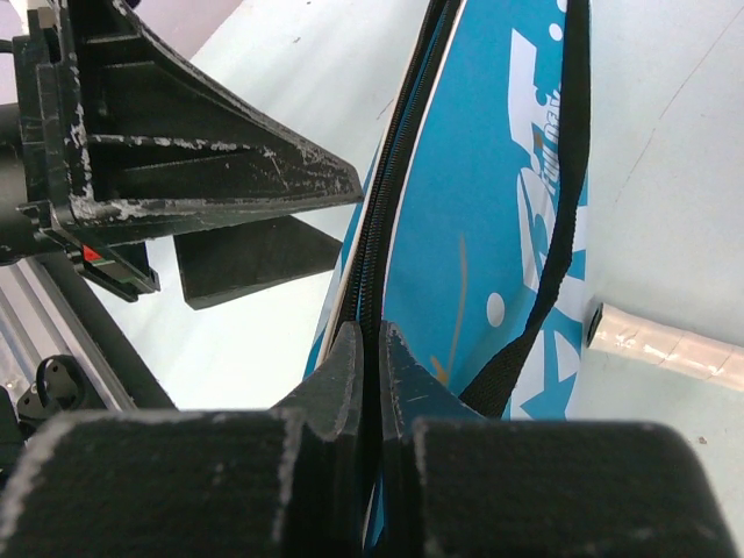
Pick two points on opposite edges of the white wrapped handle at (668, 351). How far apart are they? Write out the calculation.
Actual size ≈ 2.4 cm
Edges: (664, 367), (675, 328)
Size in pixels = √((675 − 664)² + (367 − 328)²) = 41 px
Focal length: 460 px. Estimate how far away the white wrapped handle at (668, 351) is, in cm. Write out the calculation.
Depth = focal length × actual size ÷ size in pixels = 460 × 2.4 ÷ 41 = 26.9 cm
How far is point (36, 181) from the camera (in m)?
0.137
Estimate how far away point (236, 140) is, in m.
0.146
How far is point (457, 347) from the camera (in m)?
0.183
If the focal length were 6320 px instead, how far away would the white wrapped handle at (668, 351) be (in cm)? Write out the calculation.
Depth = focal length × actual size ÷ size in pixels = 6320 × 2.4 ÷ 41 = 370.0 cm
